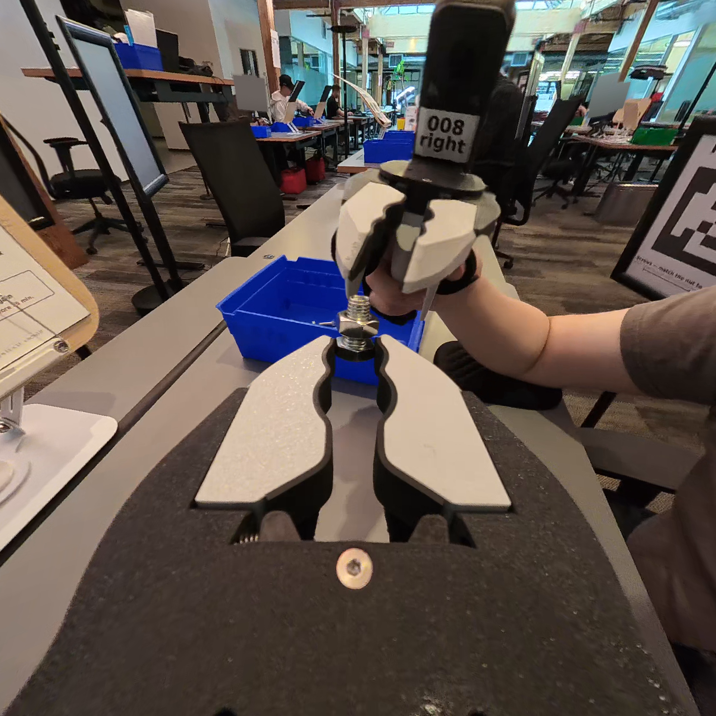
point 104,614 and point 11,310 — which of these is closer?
point 104,614

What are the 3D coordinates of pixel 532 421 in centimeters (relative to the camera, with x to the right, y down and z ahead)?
(23.9, 8.7, 41.1)

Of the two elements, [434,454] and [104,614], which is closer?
[104,614]

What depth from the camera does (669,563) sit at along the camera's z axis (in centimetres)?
31.3

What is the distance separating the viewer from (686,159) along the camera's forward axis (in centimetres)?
55.1

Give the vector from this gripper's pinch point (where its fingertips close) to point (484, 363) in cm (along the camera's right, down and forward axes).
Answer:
(17.7, 1.6, 27.2)

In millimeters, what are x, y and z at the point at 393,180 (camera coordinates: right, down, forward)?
(23, -117, 198)

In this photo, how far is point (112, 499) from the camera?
322 mm

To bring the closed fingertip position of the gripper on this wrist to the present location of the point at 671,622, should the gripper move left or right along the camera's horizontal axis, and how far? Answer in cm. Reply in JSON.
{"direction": "right", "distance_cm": 29.8}

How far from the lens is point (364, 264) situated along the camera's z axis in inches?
5.64

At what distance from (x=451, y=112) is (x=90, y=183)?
3485 mm

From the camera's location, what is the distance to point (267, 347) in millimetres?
465

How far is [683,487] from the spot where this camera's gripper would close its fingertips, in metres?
0.436

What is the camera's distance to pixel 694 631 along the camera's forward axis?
26.7 cm

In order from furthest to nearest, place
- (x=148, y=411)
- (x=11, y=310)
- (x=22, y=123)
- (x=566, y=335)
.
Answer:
1. (x=22, y=123)
2. (x=148, y=411)
3. (x=566, y=335)
4. (x=11, y=310)

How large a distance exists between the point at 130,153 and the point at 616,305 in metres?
2.652

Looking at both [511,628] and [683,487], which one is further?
[683,487]

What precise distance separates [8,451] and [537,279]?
9.176ft

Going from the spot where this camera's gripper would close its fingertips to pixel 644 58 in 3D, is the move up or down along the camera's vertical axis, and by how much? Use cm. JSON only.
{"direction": "up", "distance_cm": 482.4}

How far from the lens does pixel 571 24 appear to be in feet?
15.875

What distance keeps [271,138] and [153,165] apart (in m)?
3.440

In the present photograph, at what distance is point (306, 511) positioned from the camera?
0.240 feet

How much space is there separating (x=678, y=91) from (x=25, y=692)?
782.6 cm

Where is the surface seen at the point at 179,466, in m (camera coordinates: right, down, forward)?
(-0.041, 0.025, 0.069)

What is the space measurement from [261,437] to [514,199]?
2.428 m

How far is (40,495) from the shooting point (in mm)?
319

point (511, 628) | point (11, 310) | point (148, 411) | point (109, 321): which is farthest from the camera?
point (109, 321)
